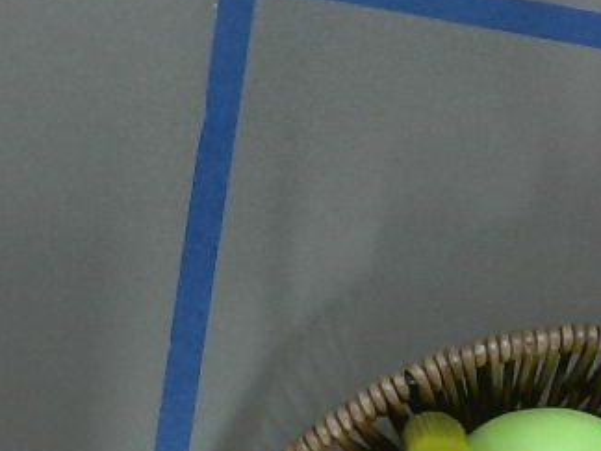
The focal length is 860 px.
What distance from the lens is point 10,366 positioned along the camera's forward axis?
243mm

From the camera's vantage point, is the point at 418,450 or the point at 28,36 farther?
the point at 28,36

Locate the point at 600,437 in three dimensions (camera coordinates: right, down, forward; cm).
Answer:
(7.2, 5.1, 19.8)

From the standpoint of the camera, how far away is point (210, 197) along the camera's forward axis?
245 millimetres

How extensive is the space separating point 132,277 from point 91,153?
36mm

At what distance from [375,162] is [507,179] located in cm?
3.9

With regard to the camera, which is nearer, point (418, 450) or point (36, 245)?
point (418, 450)

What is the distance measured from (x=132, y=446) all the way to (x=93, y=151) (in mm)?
84

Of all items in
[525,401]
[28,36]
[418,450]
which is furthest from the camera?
[28,36]

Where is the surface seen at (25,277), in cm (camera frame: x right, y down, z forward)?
(-7.6, 1.5, 24.3)

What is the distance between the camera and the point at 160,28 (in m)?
0.243

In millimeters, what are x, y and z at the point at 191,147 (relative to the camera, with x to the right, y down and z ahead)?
(-30, -22, 244)

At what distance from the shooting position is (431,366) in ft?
0.668

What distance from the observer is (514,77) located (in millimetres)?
246

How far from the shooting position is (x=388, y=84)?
24.5cm

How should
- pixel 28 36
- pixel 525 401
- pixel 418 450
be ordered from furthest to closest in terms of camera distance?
pixel 28 36 > pixel 525 401 > pixel 418 450

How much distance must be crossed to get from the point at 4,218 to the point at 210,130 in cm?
6.2

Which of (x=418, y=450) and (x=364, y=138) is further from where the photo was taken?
(x=364, y=138)

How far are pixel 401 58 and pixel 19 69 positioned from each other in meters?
0.105

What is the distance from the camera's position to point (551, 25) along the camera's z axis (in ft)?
0.809

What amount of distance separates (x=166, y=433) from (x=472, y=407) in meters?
0.089

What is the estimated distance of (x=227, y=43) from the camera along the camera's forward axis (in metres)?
0.244

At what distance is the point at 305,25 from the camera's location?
24.4cm
